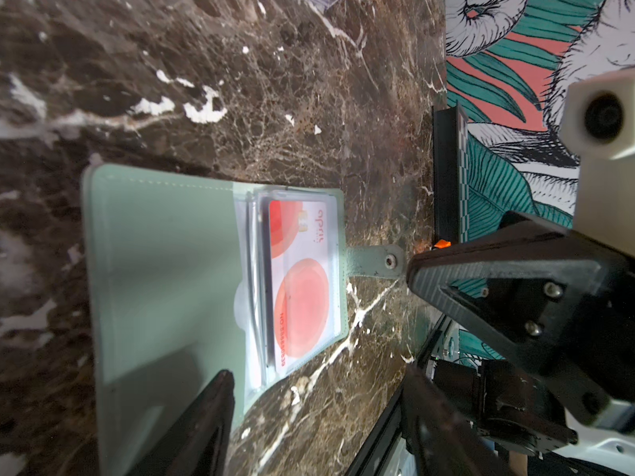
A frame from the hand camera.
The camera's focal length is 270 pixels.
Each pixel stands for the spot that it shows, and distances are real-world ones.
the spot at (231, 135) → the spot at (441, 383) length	40 cm
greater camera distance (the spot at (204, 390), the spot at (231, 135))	The spot at (231, 135)
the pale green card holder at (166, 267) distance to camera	10 cm
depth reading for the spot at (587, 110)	12 cm
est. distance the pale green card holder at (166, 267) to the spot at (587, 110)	20 cm
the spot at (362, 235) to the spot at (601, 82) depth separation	13 cm
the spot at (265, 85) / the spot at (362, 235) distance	14 cm
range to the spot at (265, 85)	15 cm
